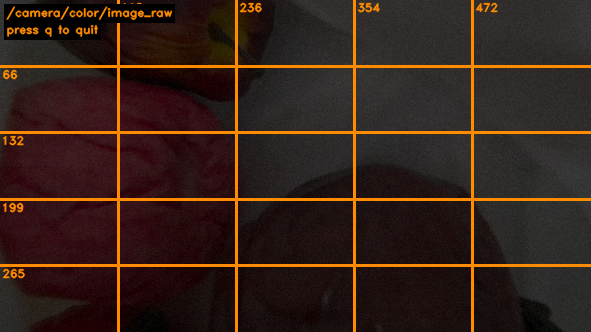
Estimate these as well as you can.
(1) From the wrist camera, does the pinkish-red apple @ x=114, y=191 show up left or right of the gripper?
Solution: left
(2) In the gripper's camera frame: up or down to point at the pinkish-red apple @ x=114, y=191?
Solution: up
